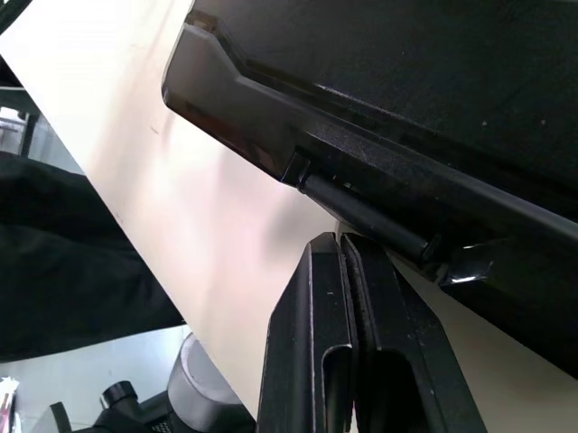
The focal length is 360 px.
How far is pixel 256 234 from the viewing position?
12.4cm

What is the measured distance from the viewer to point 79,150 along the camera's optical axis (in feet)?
0.725

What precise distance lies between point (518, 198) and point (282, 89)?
0.056 m

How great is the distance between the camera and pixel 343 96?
77 millimetres

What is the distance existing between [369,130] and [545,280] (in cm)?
4.1

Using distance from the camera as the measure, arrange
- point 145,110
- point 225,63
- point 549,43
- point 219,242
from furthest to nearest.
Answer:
point 145,110 > point 219,242 > point 225,63 > point 549,43

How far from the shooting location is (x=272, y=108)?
0.286 feet

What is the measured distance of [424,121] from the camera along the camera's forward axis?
6.7cm

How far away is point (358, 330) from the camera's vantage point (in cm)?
6.3

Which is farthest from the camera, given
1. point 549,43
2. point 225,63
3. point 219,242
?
point 219,242

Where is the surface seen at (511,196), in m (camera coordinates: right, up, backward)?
(0.038, 0.003, -0.059)

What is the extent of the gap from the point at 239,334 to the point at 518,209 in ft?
0.308

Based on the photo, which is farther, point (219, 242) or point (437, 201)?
point (219, 242)

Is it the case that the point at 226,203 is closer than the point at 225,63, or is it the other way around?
the point at 225,63

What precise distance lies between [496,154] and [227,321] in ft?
0.327

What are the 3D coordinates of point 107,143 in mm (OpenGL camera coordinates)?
(-100, 41, -200)

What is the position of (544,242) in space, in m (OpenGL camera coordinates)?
(0.042, -0.004, -0.057)

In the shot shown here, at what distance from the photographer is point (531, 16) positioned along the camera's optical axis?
64 mm

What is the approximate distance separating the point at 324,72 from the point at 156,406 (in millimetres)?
500

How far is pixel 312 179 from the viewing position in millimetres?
82

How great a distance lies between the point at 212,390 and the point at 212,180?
20.5 centimetres

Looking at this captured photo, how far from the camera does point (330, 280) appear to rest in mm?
68

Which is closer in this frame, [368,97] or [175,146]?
[368,97]
